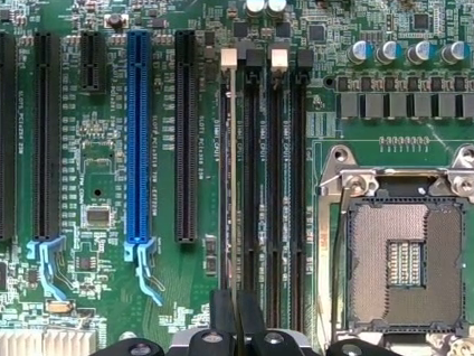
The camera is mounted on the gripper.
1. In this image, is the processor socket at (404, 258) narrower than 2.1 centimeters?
no
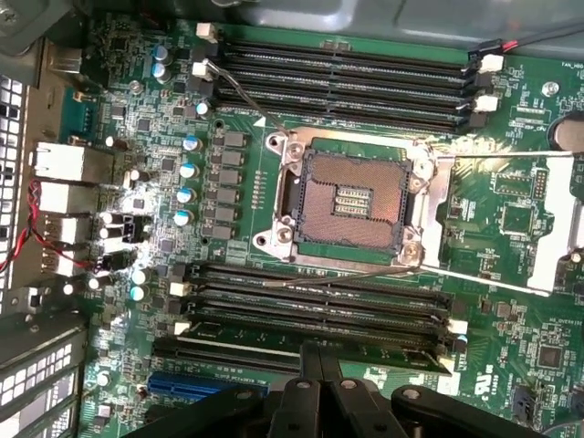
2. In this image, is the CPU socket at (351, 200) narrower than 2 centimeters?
no
